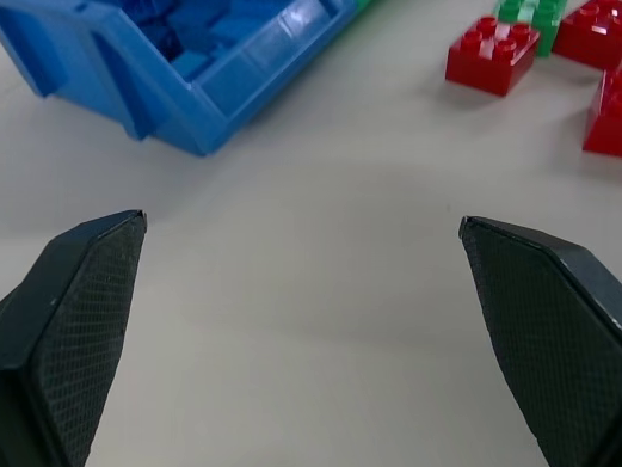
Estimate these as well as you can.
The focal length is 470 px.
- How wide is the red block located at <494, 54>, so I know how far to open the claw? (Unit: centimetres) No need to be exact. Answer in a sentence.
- From the image, the width of the red block located at <494, 54> is estimated at 4 centimetres.
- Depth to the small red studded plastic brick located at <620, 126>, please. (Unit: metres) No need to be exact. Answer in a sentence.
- The camera sees the small red studded plastic brick located at <620, 126> at a depth of 0.18 metres.
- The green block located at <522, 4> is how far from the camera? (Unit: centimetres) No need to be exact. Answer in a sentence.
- Along the camera's viewing axis, the green block located at <522, 4> is 24 centimetres out.
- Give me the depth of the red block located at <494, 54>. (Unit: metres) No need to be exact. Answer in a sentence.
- The red block located at <494, 54> lies at roughly 0.22 metres from the camera.
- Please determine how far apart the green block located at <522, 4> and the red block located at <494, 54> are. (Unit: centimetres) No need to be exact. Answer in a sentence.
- The red block located at <494, 54> lies at a distance from the green block located at <522, 4> of about 5 centimetres.
